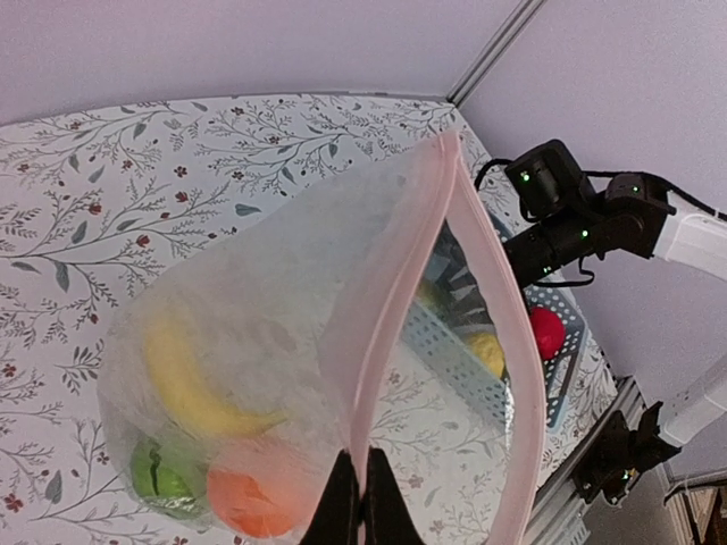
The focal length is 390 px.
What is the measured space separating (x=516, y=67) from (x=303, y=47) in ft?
1.510

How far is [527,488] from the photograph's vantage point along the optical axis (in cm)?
13.4

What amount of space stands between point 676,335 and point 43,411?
95.4cm

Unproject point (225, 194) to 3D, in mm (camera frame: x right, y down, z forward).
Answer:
(-164, -89, 449)

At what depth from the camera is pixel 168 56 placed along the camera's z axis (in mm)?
427

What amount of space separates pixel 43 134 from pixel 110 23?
16.9 centimetres

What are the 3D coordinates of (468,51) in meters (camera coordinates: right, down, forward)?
(0.228, -0.454, 0.708)

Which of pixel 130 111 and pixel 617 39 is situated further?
pixel 617 39

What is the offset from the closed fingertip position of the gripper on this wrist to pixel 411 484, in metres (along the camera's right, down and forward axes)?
(0.057, 0.188, 0.287)

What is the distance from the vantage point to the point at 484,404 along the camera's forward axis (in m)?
0.442

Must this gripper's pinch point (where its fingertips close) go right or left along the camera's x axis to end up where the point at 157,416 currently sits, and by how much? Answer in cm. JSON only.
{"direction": "left", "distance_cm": 17.6}

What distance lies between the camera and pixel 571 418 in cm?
52.5

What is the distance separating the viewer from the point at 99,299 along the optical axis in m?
0.331

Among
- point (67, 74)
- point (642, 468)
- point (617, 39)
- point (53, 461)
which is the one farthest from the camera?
point (617, 39)

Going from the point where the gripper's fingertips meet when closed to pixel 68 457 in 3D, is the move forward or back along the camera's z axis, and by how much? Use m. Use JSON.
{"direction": "forward", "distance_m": 0.159}

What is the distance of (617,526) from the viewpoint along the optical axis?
1.509 ft

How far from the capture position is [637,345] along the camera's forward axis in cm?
63.7

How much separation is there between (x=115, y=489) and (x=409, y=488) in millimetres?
301

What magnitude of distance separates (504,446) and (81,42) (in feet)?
2.436

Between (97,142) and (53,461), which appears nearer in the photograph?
(53,461)

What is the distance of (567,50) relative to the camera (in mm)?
601

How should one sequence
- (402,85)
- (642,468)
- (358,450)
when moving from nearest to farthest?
(358,450)
(642,468)
(402,85)

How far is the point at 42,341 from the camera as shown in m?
0.285

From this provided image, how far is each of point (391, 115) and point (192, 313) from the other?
1.661 ft

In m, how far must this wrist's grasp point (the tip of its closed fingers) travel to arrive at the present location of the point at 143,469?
0.253

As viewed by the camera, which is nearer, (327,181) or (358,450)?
(358,450)

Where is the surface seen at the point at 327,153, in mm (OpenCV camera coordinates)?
(-48, -168, 555)
